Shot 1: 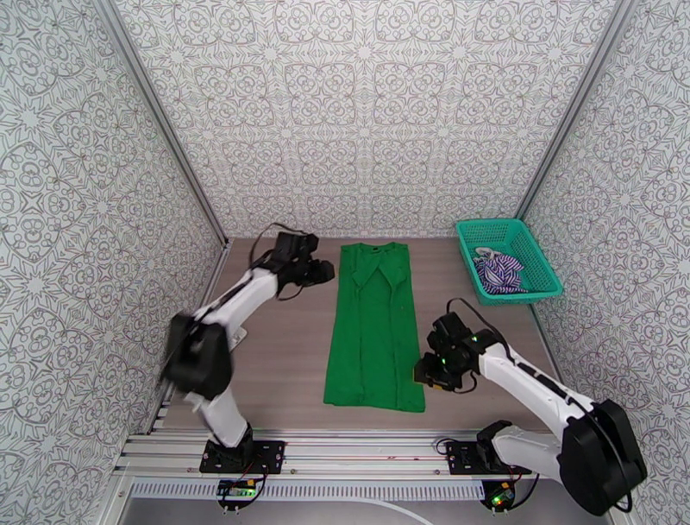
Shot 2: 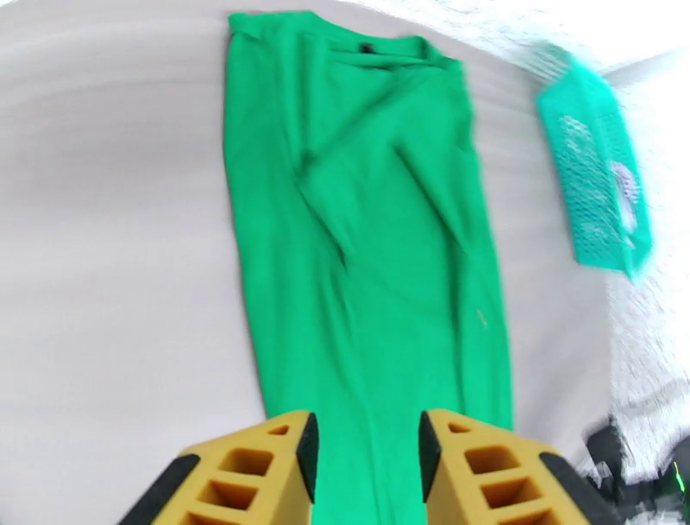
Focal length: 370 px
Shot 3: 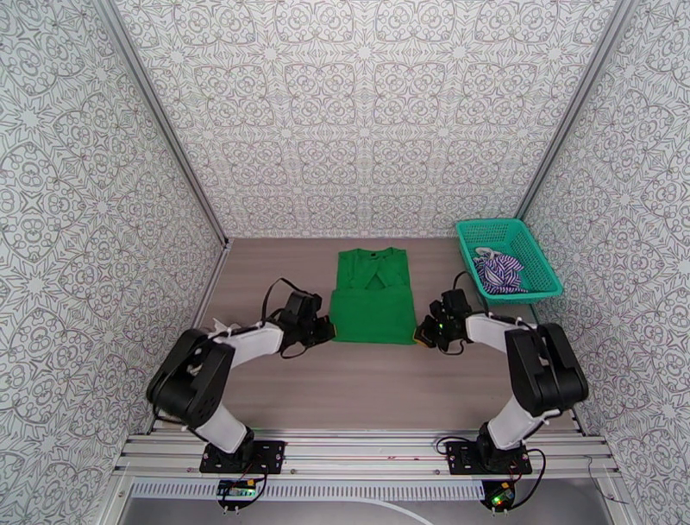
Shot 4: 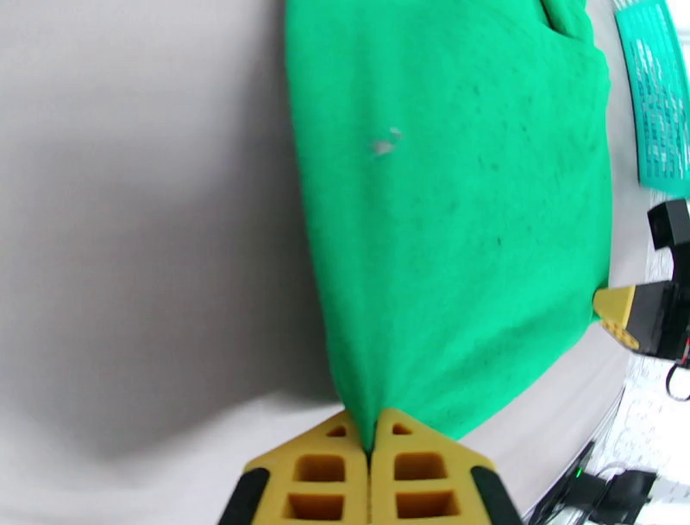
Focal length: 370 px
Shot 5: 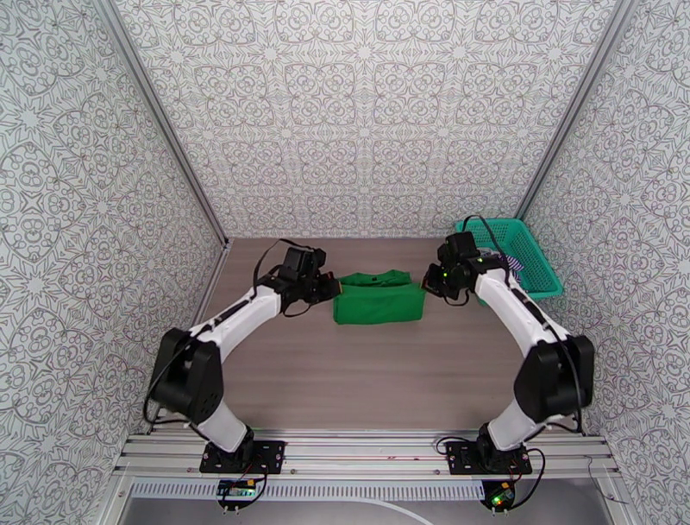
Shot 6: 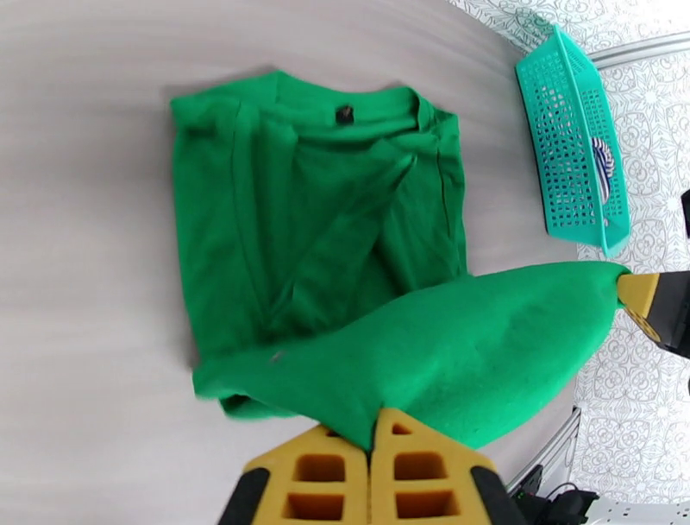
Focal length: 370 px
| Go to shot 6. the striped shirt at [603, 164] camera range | 44.2 centimetres. |
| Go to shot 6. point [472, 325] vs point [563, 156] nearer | Point [472, 325]. |
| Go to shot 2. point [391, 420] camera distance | 27.3 centimetres. |
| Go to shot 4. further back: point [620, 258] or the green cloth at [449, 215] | Point [620, 258]. |
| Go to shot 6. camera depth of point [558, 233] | 48.0 centimetres. |
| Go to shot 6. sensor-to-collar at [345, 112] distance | 27.3 centimetres. |
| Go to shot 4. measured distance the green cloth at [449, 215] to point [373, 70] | 5.9 centimetres. |
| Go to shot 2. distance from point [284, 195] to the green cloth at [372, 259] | 8.5 centimetres. |
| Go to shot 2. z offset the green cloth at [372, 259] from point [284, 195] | 3.7 centimetres. |
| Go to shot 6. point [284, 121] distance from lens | 24.1 centimetres. |
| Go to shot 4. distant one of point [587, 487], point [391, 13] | Point [587, 487]. |
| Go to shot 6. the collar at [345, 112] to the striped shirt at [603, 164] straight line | 42.7 centimetres. |
